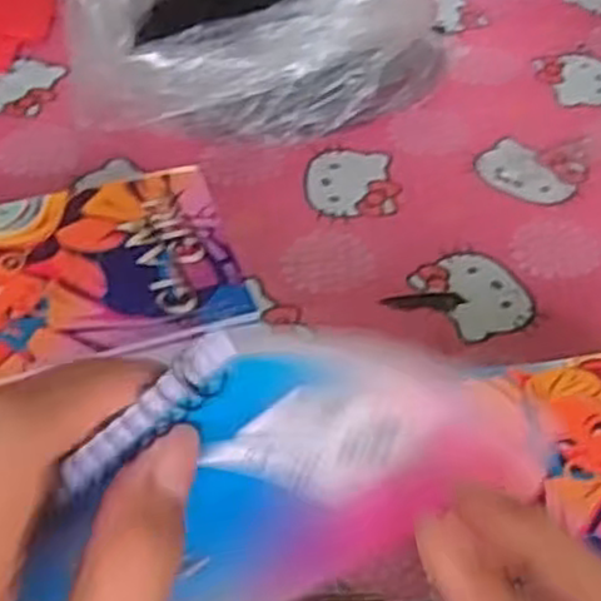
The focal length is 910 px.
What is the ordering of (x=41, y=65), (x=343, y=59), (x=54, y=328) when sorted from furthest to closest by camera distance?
(x=41, y=65) > (x=343, y=59) > (x=54, y=328)

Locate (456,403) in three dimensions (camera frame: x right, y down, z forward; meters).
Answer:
(0.047, 0.031, 0.270)

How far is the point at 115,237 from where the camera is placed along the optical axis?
1.967ft

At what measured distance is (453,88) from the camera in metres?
0.81

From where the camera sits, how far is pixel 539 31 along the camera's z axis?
0.88 m

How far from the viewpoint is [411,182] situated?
2.373ft

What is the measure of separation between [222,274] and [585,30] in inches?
20.18

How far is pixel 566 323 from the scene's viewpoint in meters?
0.63

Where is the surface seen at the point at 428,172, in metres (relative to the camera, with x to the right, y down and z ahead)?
(0.104, -0.103, 0.732)

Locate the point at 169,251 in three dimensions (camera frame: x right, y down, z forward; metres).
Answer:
(-0.084, -0.032, 0.591)

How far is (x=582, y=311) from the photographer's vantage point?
2.083 ft

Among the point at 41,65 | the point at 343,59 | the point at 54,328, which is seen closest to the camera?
the point at 54,328

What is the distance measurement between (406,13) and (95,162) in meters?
0.27

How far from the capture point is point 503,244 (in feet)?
2.22

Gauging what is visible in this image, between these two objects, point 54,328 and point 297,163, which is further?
point 297,163

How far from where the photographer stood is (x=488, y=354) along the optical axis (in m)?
0.61

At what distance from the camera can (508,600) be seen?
21.2cm

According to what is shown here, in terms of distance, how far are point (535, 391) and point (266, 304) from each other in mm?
200

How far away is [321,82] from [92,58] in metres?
0.18

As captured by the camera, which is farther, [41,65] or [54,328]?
[41,65]

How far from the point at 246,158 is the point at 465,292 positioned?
21.8 centimetres

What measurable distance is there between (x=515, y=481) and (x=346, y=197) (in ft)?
1.46
